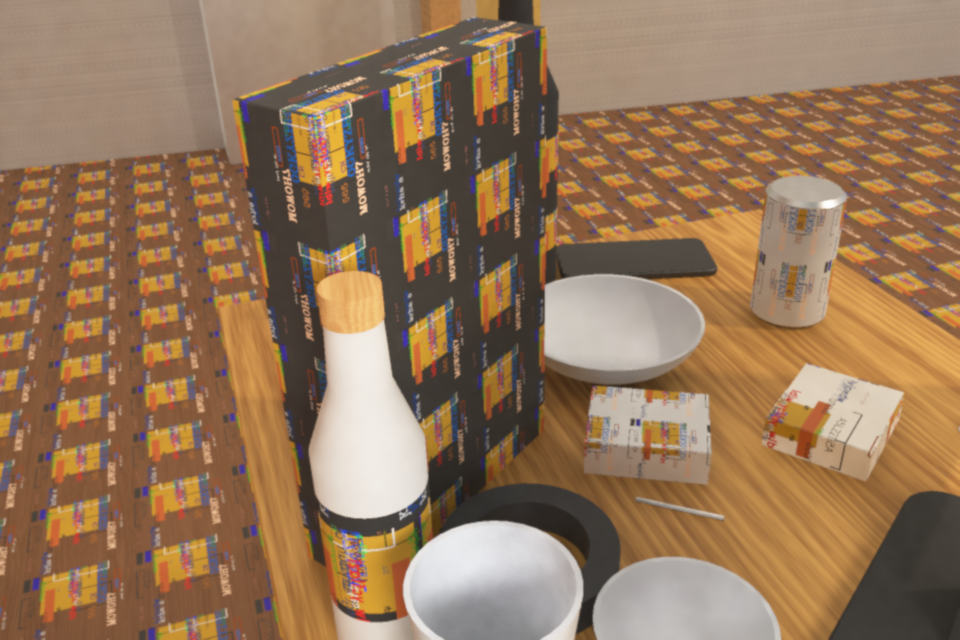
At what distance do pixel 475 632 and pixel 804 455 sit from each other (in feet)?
1.000

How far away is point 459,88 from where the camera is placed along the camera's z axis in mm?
503

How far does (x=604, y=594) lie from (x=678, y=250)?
49.5 centimetres

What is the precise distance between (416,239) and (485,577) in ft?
0.600

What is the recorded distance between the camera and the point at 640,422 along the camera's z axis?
66.9 centimetres

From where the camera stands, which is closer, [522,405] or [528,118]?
[528,118]

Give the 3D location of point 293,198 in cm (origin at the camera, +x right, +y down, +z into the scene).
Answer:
(-9.1, -5.9, 45.3)

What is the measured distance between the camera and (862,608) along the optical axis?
54.0cm

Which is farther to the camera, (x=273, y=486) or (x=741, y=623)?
(x=273, y=486)

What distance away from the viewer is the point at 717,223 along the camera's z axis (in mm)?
1023

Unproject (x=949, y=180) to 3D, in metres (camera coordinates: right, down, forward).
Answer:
(1.418, -0.421, 2.806)

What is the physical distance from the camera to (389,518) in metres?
0.468

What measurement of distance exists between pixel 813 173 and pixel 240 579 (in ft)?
7.130

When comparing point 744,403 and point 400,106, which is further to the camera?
point 744,403

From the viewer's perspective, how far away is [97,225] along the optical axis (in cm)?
270.2

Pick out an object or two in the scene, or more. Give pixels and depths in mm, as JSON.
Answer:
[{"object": "bottle", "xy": [366, 466], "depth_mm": 452}, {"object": "bowl", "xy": [618, 328], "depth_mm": 829}]

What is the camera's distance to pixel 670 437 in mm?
653

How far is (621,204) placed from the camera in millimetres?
2723
